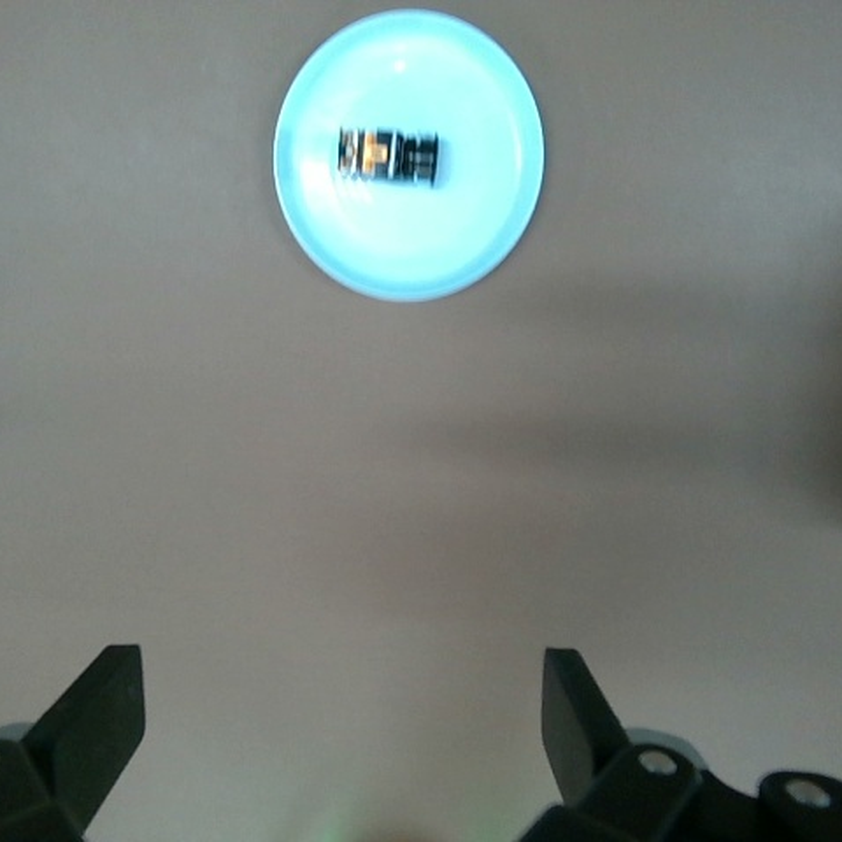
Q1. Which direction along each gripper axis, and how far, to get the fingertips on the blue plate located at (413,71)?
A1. right by 2.8 centimetres, up by 27.7 centimetres, forward by 31.9 centimetres

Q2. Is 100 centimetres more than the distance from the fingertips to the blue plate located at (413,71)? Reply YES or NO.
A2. YES

